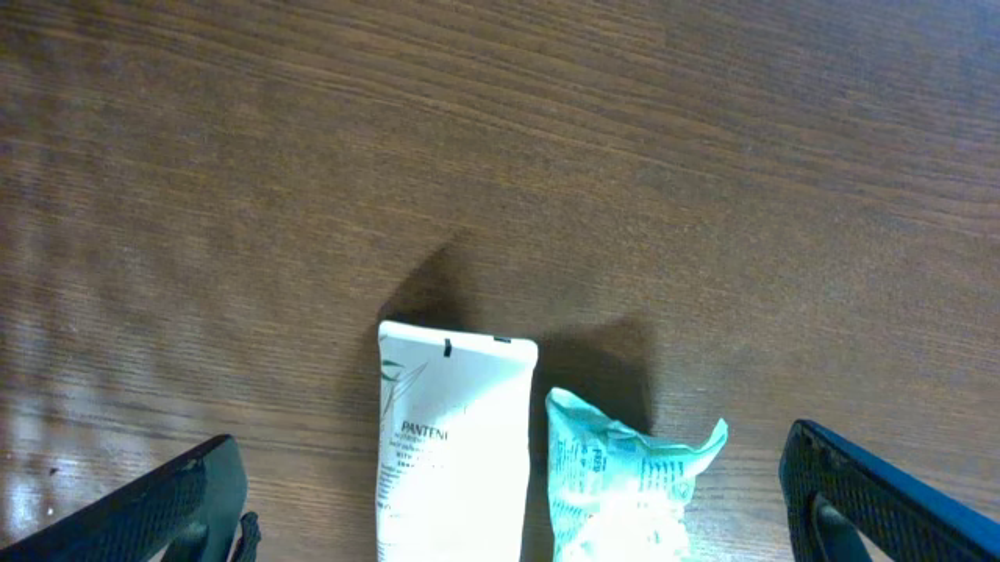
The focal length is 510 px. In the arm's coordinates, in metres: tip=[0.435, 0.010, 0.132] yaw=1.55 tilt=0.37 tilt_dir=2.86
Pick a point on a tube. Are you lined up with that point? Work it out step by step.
Tube: pixel (457, 373)
Going straight down, the gripper lands at: (471, 339)
Error right in the image ≈ -0.005 m
Error up in the image ≈ -0.014 m
Image right, in the arm's axes = (cos(yaw), sin(yaw)) = (cos(1.55), sin(1.55)) = (0.021, 1.000)
Image up, in the arm's axes = (-sin(yaw), cos(yaw)) = (-1.000, 0.021)
Move = error right · image right + error up · image up = -0.005 · (0.021, 1.000) + (-0.014) · (-1.000, 0.021) = (0.014, -0.005) m
Goal = tip + move = (0.435, 0.010) + (0.014, -0.005) = (0.449, 0.005) m
Length of the move = √(0.014² + (-0.005)²) = 0.015 m
Lined up (within 0.02 m)? 0.015 < 0.02, so yes
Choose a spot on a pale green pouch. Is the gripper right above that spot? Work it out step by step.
Pale green pouch: pixel (622, 473)
Going straight down, the gripper lands at: (471, 339)
Error right in the image ≈ 0.061 m
Error up in the image ≈ -0.053 m
Image right, in the arm's axes = (cos(yaw), sin(yaw)) = (cos(1.55), sin(1.55)) = (0.021, 1.000)
Image up, in the arm's axes = (-sin(yaw), cos(yaw)) = (-1.000, 0.021)
Move = error right · image right + error up · image up = 0.061 · (0.021, 1.000) + (-0.053) · (-1.000, 0.021) = (0.054, 0.060) m
Goal = tip + move = (0.435, 0.010) + (0.054, 0.060) = (0.489, 0.070) m
Length of the move = √(0.054² + 0.060²) = 0.081 m
Lined up (within 0.02 m)? 0.081 ≥ 0.02, so no
